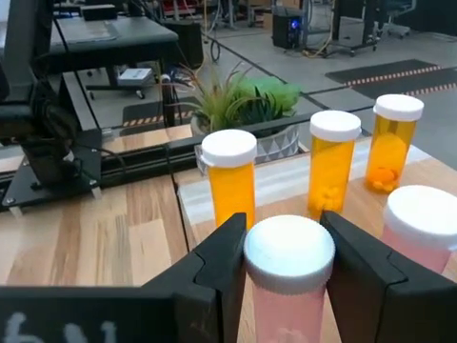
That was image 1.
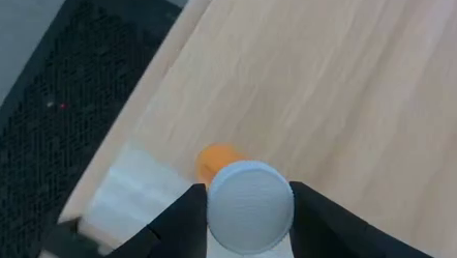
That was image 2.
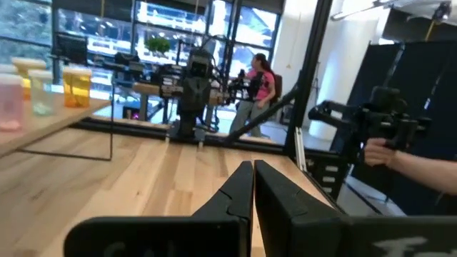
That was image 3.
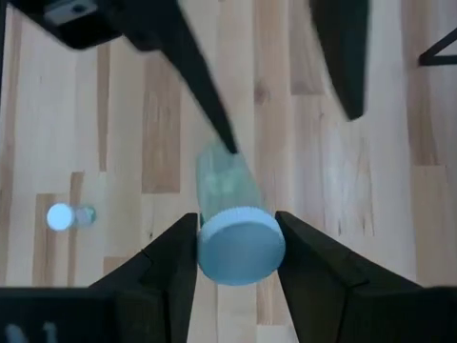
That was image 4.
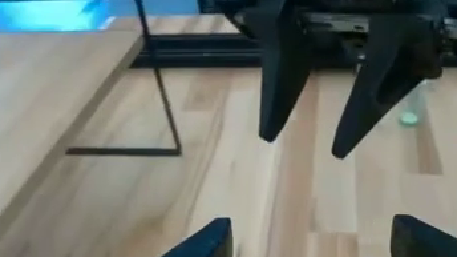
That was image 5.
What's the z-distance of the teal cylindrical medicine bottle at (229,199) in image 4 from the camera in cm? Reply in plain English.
Somewhere near 9.7 cm.
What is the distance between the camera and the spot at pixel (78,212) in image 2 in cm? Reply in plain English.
I'd say 16.4 cm.
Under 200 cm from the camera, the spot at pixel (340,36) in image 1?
no
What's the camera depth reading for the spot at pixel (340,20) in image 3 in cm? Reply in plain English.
Maybe 379.7 cm.
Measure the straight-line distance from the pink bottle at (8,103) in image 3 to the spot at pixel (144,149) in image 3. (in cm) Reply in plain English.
I'd say 41.2 cm.
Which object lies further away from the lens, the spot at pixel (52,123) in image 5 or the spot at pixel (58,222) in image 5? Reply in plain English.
The spot at pixel (58,222) in image 5 is the more distant one.
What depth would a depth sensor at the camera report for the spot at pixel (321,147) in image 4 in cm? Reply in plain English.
That's 36.6 cm.
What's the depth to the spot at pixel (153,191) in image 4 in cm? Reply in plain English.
About 36.0 cm from the camera.
